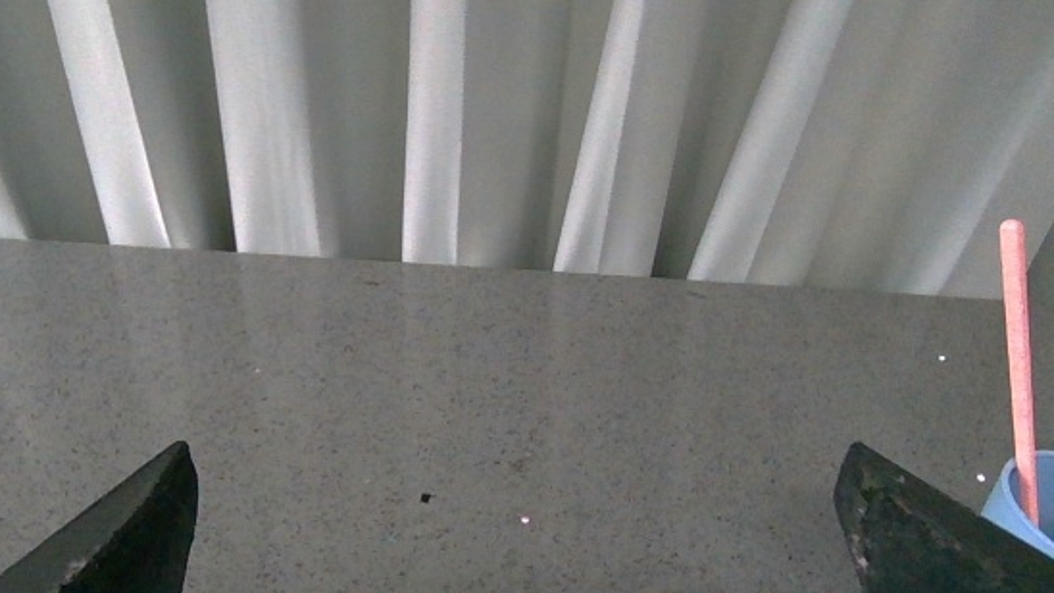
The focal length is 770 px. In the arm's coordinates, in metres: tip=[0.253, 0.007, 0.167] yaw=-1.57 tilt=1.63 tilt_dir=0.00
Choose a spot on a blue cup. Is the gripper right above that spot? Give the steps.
Blue cup: pixel (1008, 501)
Where the gripper would land: below the image
Offset right in the image ≈ 0.244 m
Offset up in the image ≈ 0.174 m
Image right, in the arm's axes = (cos(yaw), sin(yaw)) = (cos(-1.57), sin(-1.57)) = (0.001, -1.000)
Image up, in the arm's axes = (-sin(yaw), cos(yaw)) = (1.000, 0.001)
Move = offset right · image right + offset up · image up = 0.244 · (0.001, -1.000) + 0.174 · (1.000, 0.001) = (0.174, -0.244) m
New position = tip + move = (0.253, 0.007) + (0.174, -0.244) = (0.427, -0.237) m
Length of the move = √(0.174² + (-0.244)²) = 0.300 m
Lined up (within 0.02 m)? 0.300 ≥ 0.02, so no
